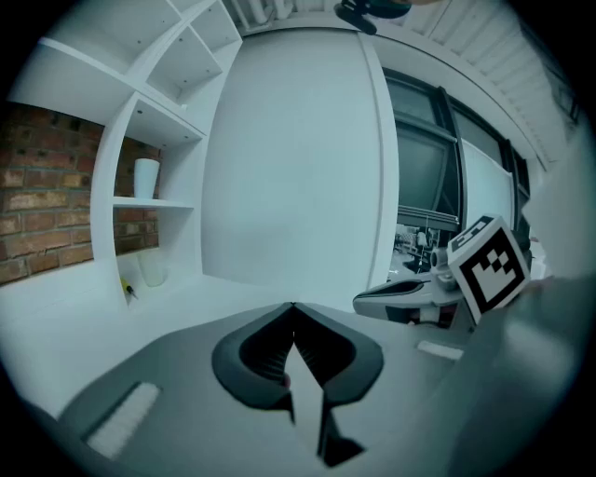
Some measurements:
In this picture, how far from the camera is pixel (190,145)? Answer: 14.8 in
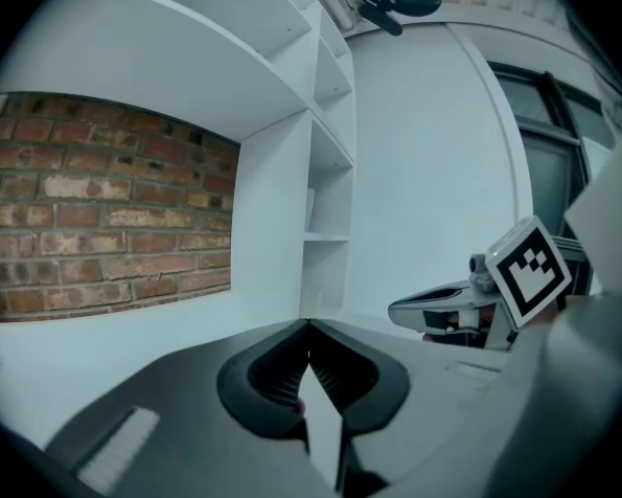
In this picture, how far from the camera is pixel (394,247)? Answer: 20.4 in
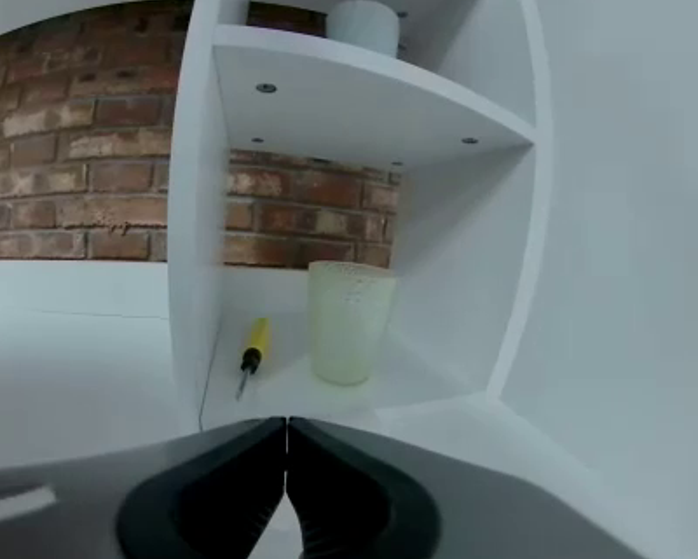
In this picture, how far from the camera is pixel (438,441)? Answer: 7.2 in
